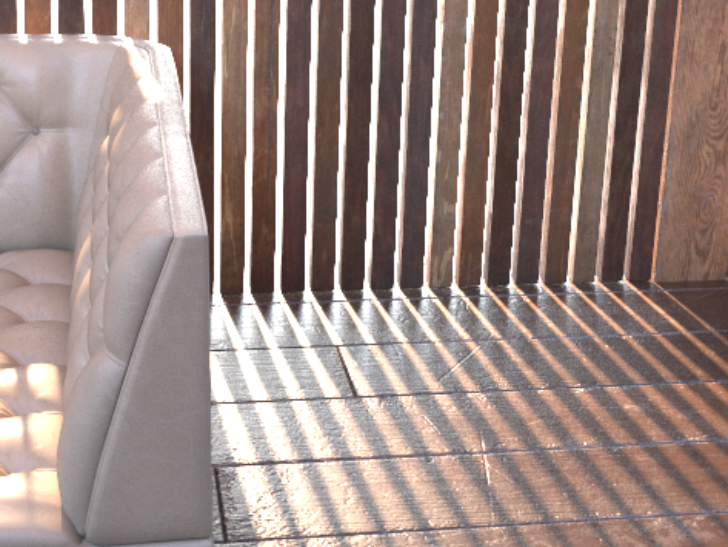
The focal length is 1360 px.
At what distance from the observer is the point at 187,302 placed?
241 cm

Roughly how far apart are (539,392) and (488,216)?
0.81m

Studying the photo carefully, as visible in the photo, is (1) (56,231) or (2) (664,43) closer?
(1) (56,231)

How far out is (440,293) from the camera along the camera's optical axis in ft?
14.4

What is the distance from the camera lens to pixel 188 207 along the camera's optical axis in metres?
2.48

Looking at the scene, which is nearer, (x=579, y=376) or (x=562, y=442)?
(x=562, y=442)

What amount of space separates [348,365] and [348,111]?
801mm

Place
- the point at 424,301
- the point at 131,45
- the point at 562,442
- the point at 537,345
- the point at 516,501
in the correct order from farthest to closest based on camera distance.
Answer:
the point at 424,301 > the point at 537,345 > the point at 131,45 > the point at 562,442 > the point at 516,501

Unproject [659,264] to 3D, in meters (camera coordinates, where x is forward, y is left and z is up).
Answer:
(4.53, -0.97, 0.03)

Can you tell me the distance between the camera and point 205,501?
8.42 ft

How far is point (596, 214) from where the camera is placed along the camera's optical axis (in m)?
4.43

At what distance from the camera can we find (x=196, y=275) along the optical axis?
7.84 feet

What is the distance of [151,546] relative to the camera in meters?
2.58

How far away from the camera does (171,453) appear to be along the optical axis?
8.24 ft

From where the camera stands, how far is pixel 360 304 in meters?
4.28

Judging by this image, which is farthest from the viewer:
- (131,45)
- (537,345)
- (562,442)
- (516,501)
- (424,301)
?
(424,301)

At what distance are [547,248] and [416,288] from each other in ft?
1.46

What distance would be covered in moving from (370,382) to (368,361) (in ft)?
0.44

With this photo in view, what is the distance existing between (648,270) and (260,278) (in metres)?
1.28

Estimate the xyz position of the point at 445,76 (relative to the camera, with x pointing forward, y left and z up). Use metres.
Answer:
(4.16, -0.25, 0.61)

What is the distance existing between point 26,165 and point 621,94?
1850 millimetres

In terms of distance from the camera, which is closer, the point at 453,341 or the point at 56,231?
the point at 56,231

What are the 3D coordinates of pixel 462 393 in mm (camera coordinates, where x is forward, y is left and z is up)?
(3747, -265, -320)
